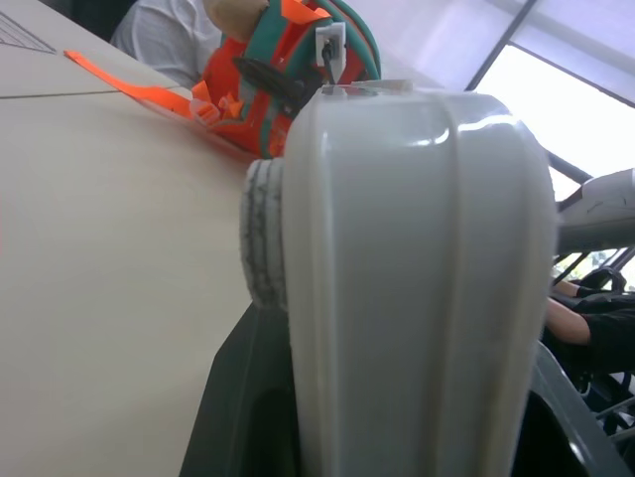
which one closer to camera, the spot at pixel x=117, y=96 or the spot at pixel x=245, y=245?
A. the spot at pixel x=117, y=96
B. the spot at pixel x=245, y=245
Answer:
B
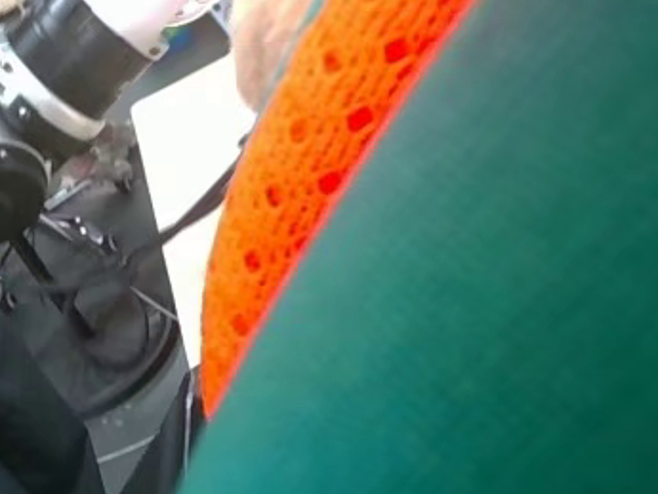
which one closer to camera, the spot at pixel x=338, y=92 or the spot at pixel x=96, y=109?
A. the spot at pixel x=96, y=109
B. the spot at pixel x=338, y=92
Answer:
B
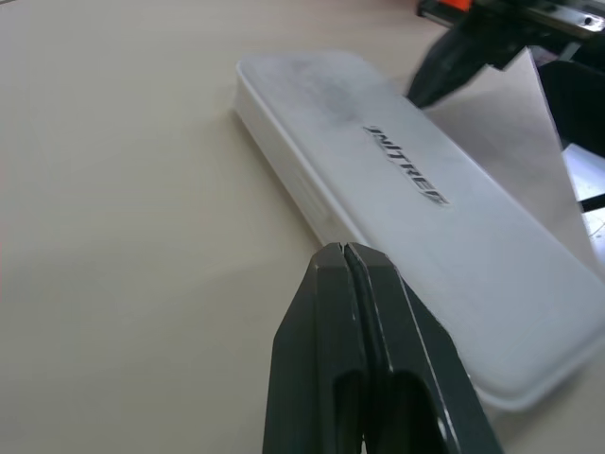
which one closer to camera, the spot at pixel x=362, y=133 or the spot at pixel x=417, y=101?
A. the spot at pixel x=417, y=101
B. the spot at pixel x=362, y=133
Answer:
B
